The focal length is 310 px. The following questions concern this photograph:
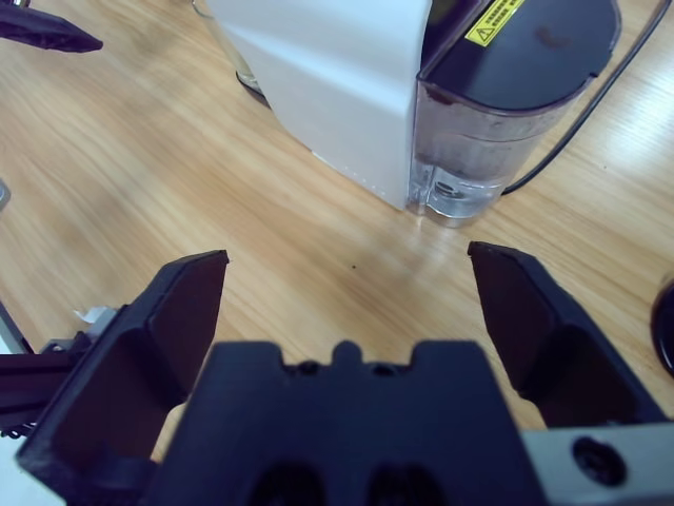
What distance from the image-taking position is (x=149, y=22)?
0.445 meters

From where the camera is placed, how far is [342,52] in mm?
178

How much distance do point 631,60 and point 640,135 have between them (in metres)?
0.091

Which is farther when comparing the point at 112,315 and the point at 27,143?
the point at 27,143

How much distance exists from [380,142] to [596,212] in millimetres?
221

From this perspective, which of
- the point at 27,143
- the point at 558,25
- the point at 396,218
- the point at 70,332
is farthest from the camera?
the point at 27,143

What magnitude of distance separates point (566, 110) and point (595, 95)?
24.2cm

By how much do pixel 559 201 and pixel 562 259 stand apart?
0.057m

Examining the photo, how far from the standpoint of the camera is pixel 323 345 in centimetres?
30.2

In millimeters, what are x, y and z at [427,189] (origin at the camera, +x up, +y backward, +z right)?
(64, -257, 67)

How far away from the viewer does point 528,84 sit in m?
0.146

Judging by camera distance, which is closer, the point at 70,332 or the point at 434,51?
the point at 434,51

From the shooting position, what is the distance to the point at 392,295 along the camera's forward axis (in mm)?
302

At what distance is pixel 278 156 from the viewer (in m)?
0.358

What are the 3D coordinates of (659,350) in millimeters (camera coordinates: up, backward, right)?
(-69, -252, 261)

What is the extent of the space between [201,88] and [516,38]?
0.383 metres

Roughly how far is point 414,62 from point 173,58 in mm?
420

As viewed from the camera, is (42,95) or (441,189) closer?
(441,189)

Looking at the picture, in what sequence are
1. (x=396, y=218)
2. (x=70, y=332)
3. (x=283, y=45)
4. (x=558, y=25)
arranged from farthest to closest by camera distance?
1. (x=70, y=332)
2. (x=396, y=218)
3. (x=283, y=45)
4. (x=558, y=25)

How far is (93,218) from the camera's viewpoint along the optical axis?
380 mm

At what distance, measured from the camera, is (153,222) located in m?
0.364

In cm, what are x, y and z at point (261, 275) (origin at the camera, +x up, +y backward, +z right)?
(-0.8, -32.8, -8.8)

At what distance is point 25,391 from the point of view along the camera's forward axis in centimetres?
23.5
